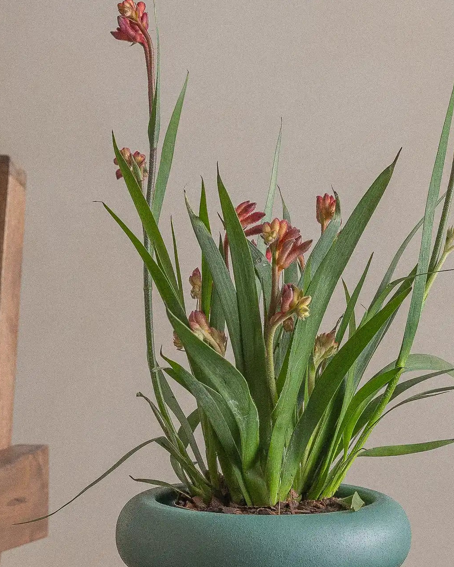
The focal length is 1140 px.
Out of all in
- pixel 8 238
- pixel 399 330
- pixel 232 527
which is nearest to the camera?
pixel 232 527

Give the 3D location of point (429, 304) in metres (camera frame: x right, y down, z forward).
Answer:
(0.28, 0.03, 1.58)

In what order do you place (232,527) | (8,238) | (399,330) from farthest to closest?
(399,330), (8,238), (232,527)

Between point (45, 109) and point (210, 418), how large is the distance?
3.28 ft

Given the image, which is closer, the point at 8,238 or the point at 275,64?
the point at 8,238

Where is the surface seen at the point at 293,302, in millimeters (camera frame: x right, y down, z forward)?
(38, 11, 657)

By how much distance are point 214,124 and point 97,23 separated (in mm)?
217

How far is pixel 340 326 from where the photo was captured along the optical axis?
0.78 meters

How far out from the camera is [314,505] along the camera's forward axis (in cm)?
75

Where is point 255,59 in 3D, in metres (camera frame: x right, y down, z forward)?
(0.04, -0.31, 1.61)

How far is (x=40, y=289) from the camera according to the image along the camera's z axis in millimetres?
1628

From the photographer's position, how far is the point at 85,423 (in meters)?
1.61

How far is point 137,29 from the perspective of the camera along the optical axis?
73 cm

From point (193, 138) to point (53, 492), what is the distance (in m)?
0.53

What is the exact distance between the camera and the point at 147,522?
72cm

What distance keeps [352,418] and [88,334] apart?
2.96ft

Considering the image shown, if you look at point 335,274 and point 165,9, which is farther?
point 165,9

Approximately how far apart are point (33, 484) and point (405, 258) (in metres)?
0.67

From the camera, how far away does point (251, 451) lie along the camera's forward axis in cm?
72

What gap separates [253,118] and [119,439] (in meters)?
0.49

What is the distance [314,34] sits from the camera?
161 cm

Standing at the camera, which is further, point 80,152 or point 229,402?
point 80,152

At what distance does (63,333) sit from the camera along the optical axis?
1.62 m
